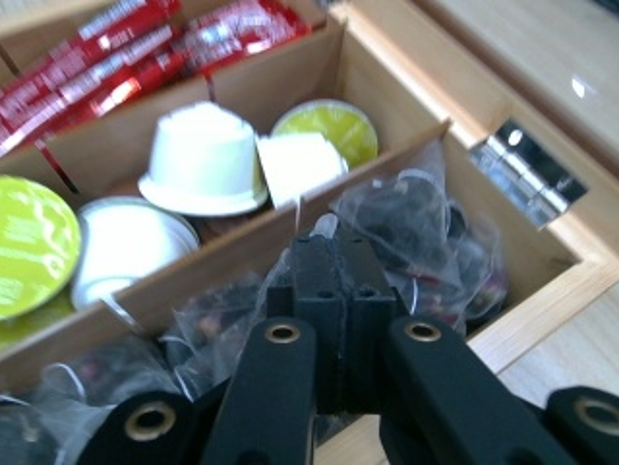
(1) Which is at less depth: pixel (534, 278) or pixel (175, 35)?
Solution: pixel (534, 278)
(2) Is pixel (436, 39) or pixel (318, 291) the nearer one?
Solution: pixel (318, 291)
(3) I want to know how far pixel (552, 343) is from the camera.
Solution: around 20.7 centimetres
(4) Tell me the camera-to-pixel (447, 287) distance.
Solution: around 15.3 centimetres
